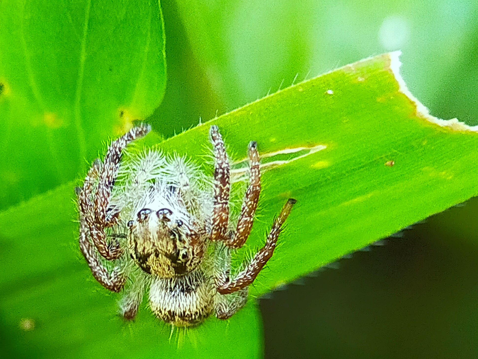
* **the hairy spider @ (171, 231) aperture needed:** 1.3 cm
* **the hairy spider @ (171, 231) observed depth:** 8.4 cm
